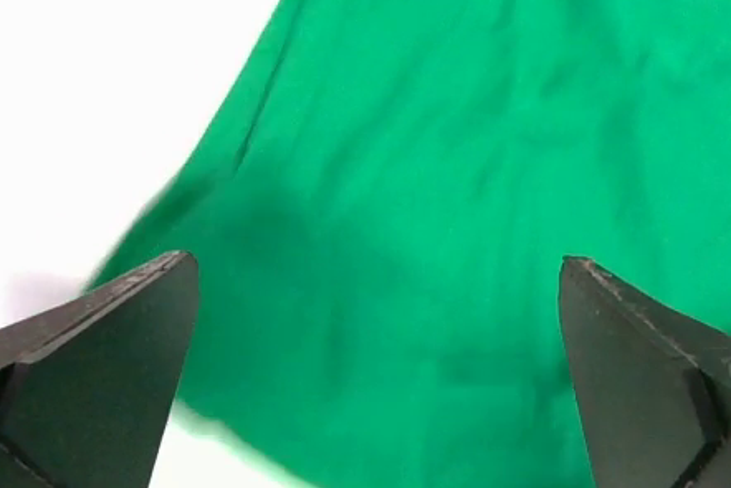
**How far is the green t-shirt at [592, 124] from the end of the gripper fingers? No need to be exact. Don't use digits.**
eight inches

